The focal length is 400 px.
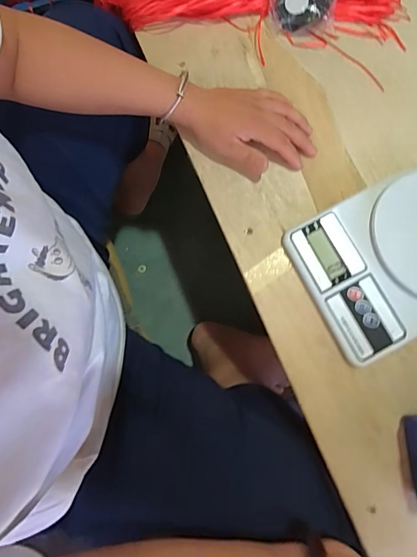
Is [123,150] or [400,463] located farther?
[123,150]

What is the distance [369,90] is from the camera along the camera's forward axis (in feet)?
1.52

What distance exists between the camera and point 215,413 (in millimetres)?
514

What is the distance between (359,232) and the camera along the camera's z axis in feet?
1.41

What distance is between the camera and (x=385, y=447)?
0.45 metres

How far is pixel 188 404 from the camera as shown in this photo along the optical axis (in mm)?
520

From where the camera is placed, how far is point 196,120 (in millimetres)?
417

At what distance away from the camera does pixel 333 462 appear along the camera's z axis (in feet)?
1.49

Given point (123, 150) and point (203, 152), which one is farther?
point (123, 150)

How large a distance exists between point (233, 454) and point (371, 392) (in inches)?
6.11

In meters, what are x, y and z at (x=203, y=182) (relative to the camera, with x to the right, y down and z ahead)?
(-0.005, -0.119, 0.459)

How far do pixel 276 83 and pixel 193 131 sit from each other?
0.14 m

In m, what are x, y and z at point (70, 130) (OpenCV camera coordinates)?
(-0.170, -0.188, 0.472)

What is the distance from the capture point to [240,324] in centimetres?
82.0

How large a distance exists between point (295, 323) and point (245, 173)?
0.563 feet

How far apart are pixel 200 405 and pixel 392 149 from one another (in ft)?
1.23

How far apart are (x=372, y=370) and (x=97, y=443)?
11.40 inches

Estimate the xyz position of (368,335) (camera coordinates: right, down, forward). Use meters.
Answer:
(0.163, 0.047, 0.434)

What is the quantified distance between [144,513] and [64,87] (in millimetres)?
426

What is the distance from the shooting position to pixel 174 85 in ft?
1.32
